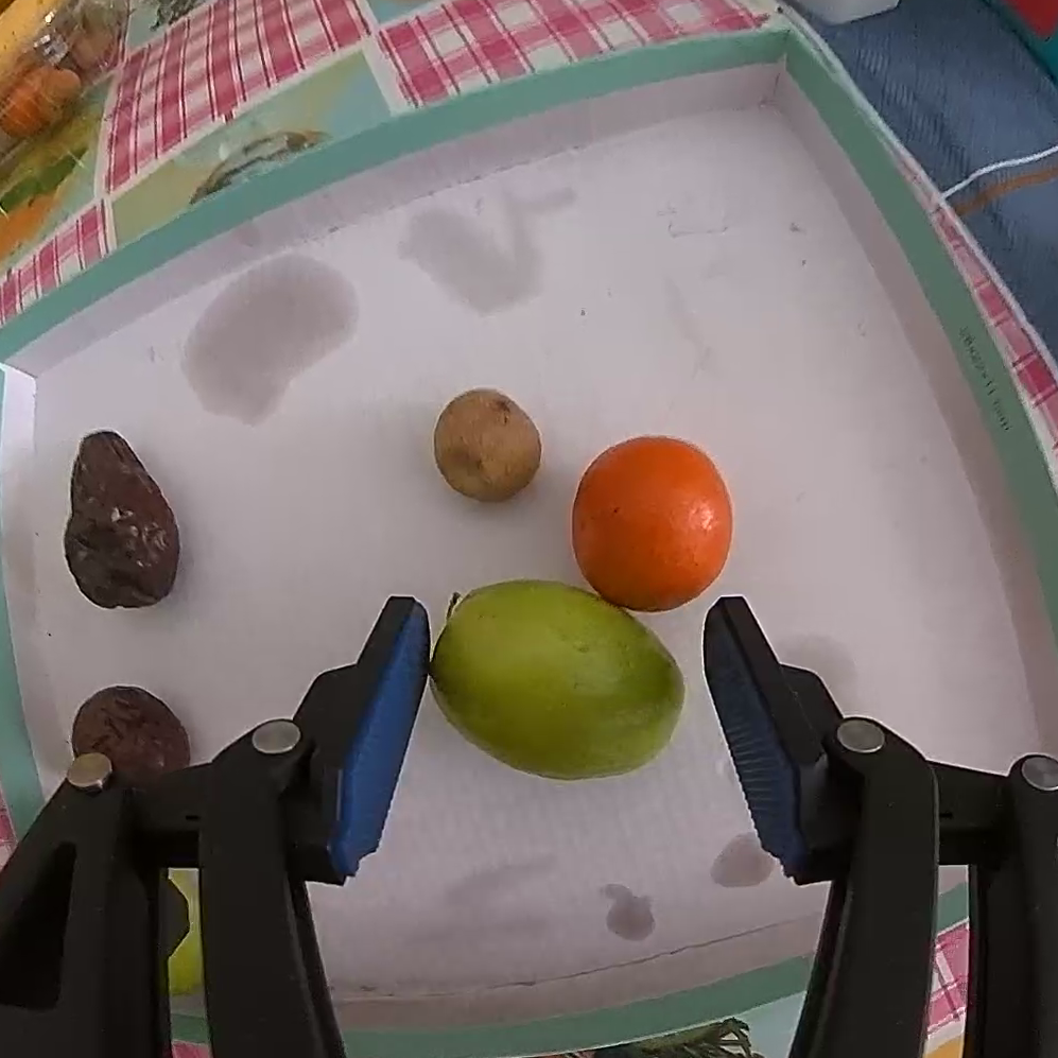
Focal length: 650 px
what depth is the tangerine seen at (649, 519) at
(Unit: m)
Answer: 0.122 m.
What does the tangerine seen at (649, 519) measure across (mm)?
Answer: 32 mm.
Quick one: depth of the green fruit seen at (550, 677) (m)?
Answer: 0.111 m.
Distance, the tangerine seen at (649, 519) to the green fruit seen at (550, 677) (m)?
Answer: 0.035 m.
